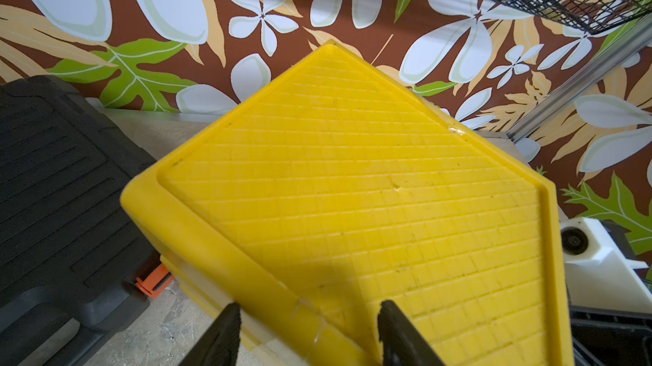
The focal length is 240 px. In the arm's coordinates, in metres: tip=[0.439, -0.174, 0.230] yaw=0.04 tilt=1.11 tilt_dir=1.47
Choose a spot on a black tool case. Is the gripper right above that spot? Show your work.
Black tool case: pixel (59, 253)
Spot straight below the gripper: (313, 316)
Error right in the image ~ -0.178 m
Error up in the image ~ 0.056 m
Image right, in the arm's axes = (cos(yaw), sin(yaw)) = (cos(0.04), sin(0.04)) = (0.999, 0.040)
Image up, in the arm's axes = (-sin(yaw), cos(yaw)) = (-0.040, 0.999)
Move = error right * image right + error up * image up = -0.178 * (0.999, 0.040) + 0.056 * (-0.040, 0.999) = (-0.180, 0.049) m
Goal = tip + move = (0.439, -0.174) + (-0.180, 0.049) = (0.259, -0.125) m
Length of the move = sqrt((-0.180)**2 + 0.049**2) = 0.187 m
Lined up (within 0.02 m)? 0.187 >= 0.02, so no
